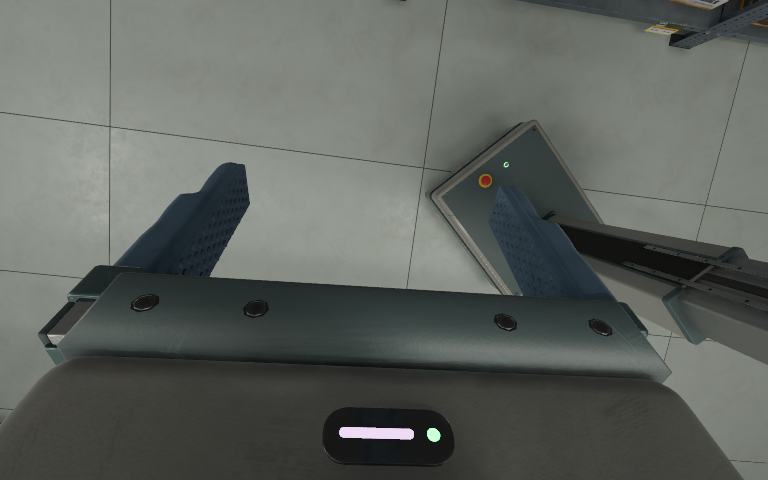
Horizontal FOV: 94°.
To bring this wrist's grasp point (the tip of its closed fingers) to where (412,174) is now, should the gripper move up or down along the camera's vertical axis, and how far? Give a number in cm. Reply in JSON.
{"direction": "up", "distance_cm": 25.3}

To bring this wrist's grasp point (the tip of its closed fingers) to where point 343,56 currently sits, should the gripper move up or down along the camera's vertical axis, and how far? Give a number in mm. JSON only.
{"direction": "up", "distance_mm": 699}

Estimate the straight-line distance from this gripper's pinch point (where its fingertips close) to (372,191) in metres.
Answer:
1.349

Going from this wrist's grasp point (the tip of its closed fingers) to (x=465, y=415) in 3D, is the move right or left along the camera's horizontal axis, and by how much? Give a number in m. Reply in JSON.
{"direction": "right", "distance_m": 0.017}

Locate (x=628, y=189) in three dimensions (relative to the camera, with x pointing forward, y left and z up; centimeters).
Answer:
(156.4, -106.6, 22.0)

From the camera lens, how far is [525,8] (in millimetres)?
1417

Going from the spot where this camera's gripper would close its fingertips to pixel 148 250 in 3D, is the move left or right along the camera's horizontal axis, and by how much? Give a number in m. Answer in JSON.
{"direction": "left", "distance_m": 0.061}

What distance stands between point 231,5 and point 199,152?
565 mm

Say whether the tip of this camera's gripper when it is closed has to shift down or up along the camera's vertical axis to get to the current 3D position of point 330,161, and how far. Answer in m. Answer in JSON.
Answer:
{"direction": "up", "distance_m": 0.301}

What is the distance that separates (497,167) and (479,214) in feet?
0.571

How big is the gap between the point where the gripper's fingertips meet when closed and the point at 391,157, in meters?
1.357

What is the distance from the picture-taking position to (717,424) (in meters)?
1.792

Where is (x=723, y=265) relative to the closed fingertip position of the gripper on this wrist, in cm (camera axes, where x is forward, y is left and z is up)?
(47.2, -60.6, -6.6)

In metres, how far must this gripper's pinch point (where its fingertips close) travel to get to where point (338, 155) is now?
1.356

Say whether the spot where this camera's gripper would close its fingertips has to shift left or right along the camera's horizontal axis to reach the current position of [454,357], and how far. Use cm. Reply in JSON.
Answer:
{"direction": "right", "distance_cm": 1.7}

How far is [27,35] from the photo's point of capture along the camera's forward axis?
1.328 meters

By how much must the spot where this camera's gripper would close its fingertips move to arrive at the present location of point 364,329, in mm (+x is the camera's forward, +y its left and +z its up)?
(-94, -1, -38)

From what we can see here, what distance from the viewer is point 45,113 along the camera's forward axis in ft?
4.513

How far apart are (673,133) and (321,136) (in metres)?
1.495

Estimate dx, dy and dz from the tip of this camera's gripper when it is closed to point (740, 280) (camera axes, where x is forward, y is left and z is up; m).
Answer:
(0.437, -0.601, -0.088)
